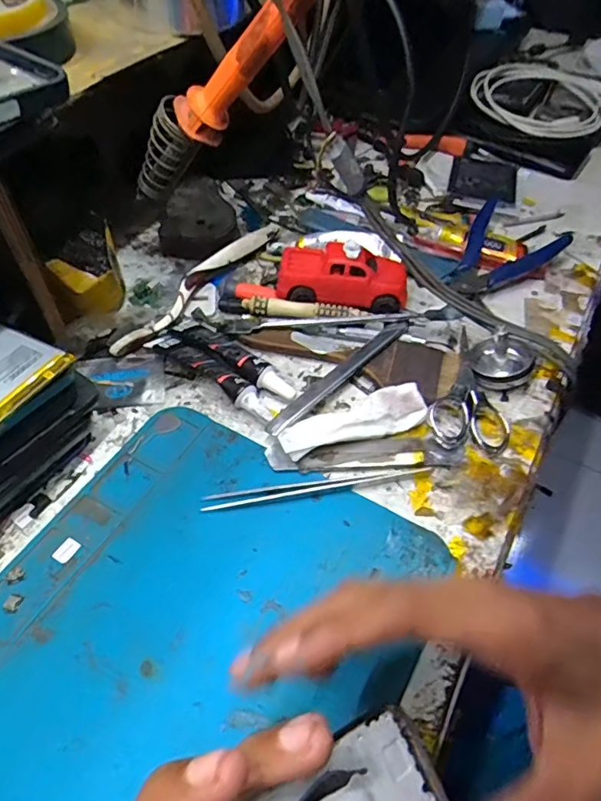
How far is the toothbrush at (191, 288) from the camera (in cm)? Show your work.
Opposite edges: (114, 357), (270, 224)
Actual size across the view ≈ 15.4 cm
Size in pixels = √((270 - 114)² + (357 - 224)²) = 205 px
Focal length ≈ 530 px
Depth = focal length · actual size / size in pixels = 530 · 15.4 / 205 = 39.8 cm
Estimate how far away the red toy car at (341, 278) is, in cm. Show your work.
Opposite edges: (278, 267), (407, 286)
Actual size across the view ≈ 9.5 cm
Size in pixels = √((407 - 278)² + (286 - 267)²) = 130 px
Depth = focal length · actual size / size in pixels = 530 · 9.5 / 130 = 38.7 cm
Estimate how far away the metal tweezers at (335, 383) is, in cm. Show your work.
Opposite edges: (269, 434), (403, 321)
Actual size across the view ≈ 11.5 cm
Size in pixels = √((403 - 269)² + (434 - 321)²) = 175 px
Depth = focal length · actual size / size in pixels = 530 · 11.5 / 175 = 34.8 cm
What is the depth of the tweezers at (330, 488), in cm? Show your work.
Opposite edges: (202, 505), (431, 471)
Actual size across the view ≈ 13.2 cm
Size in pixels = √((431 - 202)² + (505 - 471)²) = 232 px
Depth = focal length · actual size / size in pixels = 530 · 13.2 / 232 = 30.2 cm
